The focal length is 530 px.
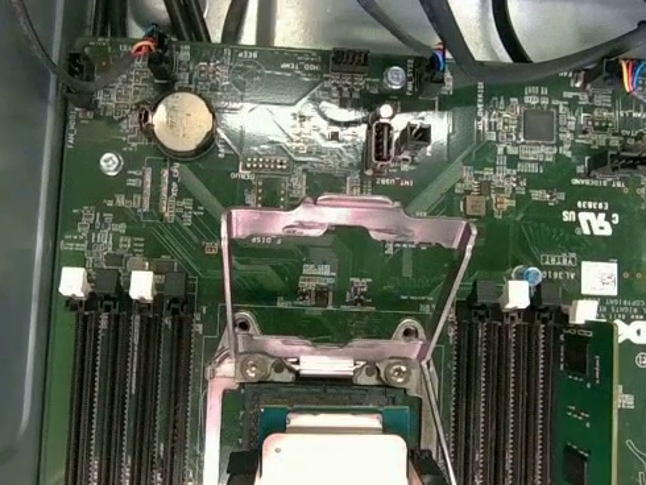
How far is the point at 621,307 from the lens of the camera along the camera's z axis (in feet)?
0.60

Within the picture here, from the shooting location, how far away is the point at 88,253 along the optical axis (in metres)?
0.17

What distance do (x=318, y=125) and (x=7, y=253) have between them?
10.4 cm

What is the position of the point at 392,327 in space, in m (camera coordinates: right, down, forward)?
(0.023, 0.029, 0.176)

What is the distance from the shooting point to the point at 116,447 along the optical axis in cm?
16.3

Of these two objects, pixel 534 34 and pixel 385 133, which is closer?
pixel 385 133

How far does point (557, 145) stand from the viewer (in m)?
0.19

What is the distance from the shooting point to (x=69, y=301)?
156 millimetres

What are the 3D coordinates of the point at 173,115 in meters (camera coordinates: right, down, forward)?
(-0.049, -0.042, 0.171)

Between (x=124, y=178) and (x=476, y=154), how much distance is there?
120mm

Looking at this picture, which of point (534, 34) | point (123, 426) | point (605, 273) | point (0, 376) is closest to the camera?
point (0, 376)

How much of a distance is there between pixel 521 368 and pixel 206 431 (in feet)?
0.35

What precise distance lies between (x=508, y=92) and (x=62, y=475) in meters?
0.20

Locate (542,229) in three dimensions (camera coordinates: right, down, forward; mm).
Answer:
(76, -4, 184)

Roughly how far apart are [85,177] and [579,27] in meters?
0.19

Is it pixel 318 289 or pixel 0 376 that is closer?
pixel 0 376

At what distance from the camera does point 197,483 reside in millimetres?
165

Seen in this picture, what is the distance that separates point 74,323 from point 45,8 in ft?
0.33

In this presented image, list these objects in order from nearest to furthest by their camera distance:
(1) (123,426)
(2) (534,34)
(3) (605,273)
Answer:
(1) (123,426) → (3) (605,273) → (2) (534,34)

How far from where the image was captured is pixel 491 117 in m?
0.19

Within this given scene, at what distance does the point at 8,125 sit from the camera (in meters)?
0.14

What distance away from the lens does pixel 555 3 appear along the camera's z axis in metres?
0.21
